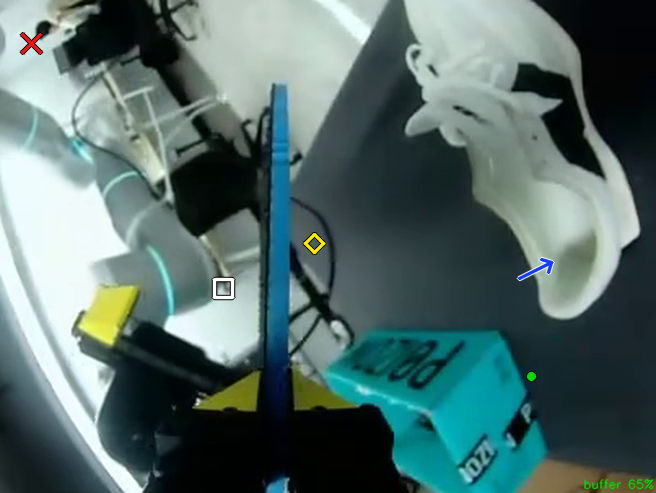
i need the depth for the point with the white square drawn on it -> The camera is 2.89 m from the point with the white square drawn on it.
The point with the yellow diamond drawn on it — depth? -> The depth is 0.79 m.
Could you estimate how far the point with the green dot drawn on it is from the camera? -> Somewhere near 0.41 m.
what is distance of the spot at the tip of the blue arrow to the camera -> 0.23 m, roughly.
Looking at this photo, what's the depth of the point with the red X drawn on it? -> About 2.59 m.
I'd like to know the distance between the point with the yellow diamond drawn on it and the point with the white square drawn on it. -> Close to 2.31 m.
